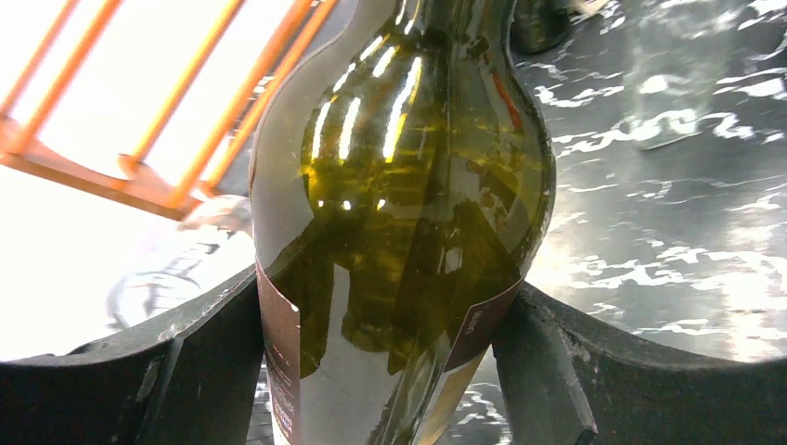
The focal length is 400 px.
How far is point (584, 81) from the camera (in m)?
0.409
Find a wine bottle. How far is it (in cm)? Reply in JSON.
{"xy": [403, 169], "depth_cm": 7.0}
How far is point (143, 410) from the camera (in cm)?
7.0
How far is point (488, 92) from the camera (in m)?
0.072
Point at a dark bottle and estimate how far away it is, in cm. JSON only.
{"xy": [542, 23], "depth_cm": 40.7}
